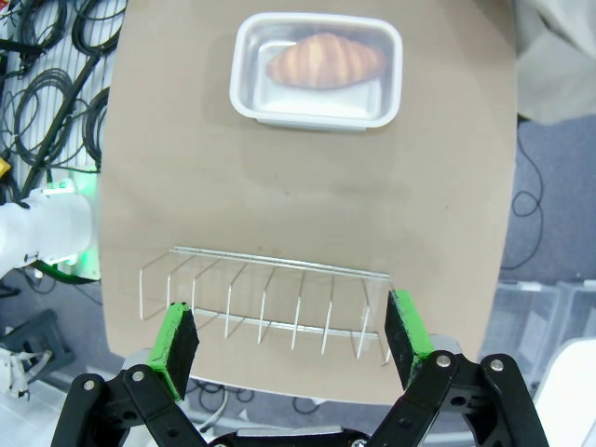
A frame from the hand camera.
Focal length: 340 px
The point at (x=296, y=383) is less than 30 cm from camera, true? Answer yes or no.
No
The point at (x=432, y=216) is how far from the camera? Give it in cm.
That's 41.5 cm.
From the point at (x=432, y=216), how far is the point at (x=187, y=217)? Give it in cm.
Roughly 32.7 cm.
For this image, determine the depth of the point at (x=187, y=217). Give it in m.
Its depth is about 0.449 m.
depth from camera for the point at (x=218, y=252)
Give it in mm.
449 mm.
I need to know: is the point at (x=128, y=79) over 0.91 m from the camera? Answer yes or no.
No
